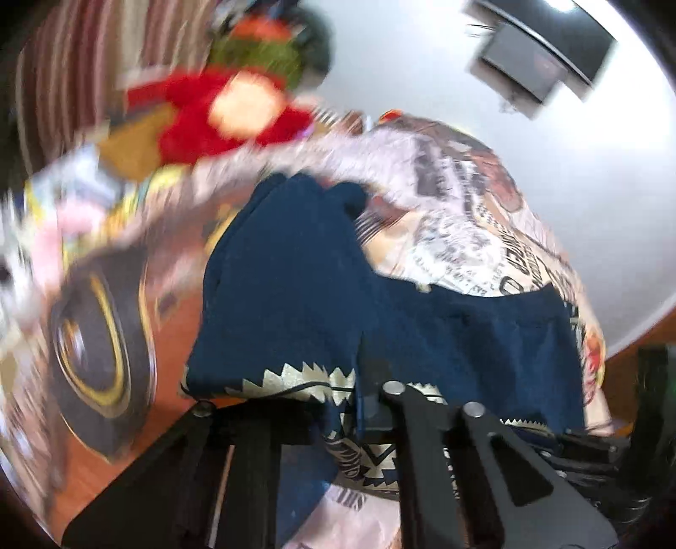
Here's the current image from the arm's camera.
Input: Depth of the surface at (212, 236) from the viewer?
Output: 18.9 centimeters, roughly.
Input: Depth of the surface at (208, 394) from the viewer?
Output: 6.7 centimeters, roughly.
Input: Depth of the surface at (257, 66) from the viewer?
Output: 95.7 centimeters, roughly.
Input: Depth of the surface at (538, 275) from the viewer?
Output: 33.3 centimeters, roughly.
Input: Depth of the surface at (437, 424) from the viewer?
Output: 6.4 centimeters, roughly.
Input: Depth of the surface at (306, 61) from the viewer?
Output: 116.6 centimeters, roughly.
